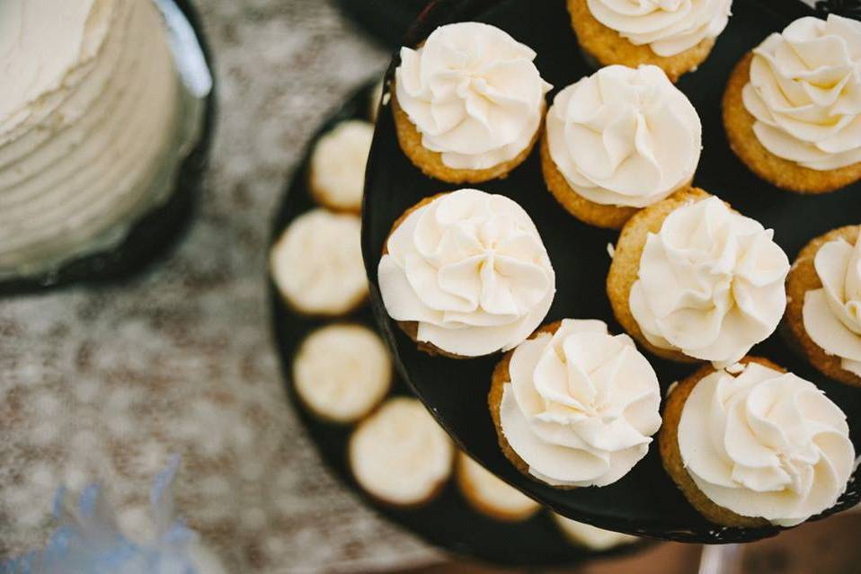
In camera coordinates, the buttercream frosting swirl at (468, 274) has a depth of 40 cm.
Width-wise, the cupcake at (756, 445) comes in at 7 cm.
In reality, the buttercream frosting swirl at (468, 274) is 6 cm wide.
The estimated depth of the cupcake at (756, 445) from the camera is 40 cm.
